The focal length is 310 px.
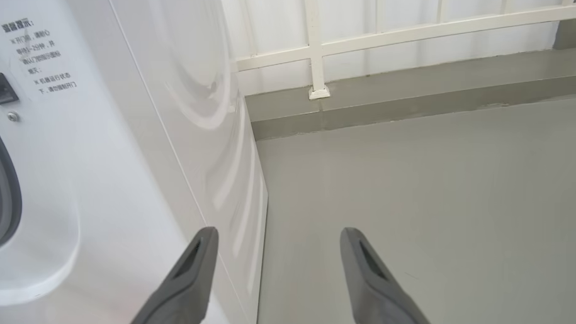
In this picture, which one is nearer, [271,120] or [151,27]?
[151,27]

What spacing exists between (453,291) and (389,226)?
19.7 centimetres

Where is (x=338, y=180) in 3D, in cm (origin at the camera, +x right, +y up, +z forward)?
(14.3, -5.3, 88.8)

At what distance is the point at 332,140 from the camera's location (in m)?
1.093

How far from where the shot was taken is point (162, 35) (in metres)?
0.321

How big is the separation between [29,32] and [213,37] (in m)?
0.348

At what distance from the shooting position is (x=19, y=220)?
31.4 cm

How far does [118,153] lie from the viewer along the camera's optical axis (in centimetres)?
24.5

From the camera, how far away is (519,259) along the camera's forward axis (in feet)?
1.893

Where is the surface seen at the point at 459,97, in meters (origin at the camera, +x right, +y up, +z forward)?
(0.564, 0.209, 1.091)

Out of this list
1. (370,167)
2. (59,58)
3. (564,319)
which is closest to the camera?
(59,58)

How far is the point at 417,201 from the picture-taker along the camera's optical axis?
2.497 ft

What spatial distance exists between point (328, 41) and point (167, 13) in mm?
977

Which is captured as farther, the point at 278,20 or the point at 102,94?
the point at 278,20

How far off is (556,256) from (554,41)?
43.39 inches

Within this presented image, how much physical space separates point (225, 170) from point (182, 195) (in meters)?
0.162

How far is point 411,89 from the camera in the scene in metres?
1.155

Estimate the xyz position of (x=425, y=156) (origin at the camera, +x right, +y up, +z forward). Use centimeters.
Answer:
(39.2, 1.1, 92.0)

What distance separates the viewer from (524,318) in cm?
47.9

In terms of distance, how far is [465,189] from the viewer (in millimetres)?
771

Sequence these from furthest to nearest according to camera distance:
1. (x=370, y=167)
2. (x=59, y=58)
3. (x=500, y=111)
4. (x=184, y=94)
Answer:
(x=500, y=111)
(x=370, y=167)
(x=184, y=94)
(x=59, y=58)

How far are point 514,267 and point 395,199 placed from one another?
284mm
